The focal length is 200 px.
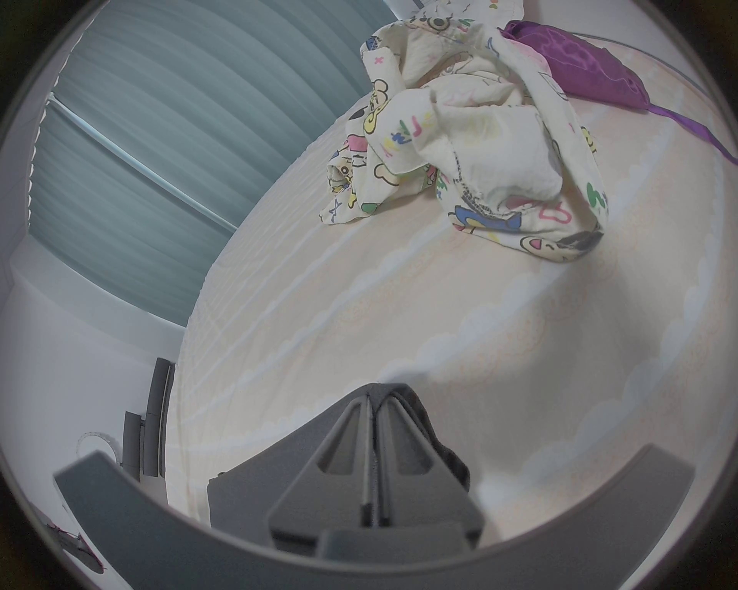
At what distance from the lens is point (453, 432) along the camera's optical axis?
8.3cm

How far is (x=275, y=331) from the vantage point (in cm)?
22.3

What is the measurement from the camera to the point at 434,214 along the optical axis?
149 millimetres

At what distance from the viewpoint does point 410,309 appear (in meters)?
0.13

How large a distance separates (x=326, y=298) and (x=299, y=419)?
0.11 m

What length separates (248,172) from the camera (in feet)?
3.52

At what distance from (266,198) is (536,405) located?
107.6 centimetres

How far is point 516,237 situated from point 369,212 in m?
0.14

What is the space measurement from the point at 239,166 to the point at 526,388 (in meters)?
1.59

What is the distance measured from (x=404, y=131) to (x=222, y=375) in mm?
403

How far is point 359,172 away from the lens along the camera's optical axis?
0.17 meters

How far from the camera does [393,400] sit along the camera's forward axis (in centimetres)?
8.3

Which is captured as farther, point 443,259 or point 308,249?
point 308,249

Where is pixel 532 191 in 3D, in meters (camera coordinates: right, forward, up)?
(0.082, 0.075, 0.052)

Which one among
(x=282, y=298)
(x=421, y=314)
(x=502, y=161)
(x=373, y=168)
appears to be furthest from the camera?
(x=282, y=298)

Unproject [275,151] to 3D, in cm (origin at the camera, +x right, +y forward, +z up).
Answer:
(-59.4, 103.5, 92.2)

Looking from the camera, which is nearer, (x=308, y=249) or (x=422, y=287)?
(x=422, y=287)

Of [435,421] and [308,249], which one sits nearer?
[435,421]

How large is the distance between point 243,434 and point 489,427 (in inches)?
9.97

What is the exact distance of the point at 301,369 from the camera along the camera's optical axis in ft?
0.54

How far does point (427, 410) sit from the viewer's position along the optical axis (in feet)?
0.31

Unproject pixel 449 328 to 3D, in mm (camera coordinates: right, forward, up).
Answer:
(46, 108, -19)

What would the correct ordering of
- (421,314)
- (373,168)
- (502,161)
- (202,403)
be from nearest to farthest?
(502,161)
(421,314)
(373,168)
(202,403)
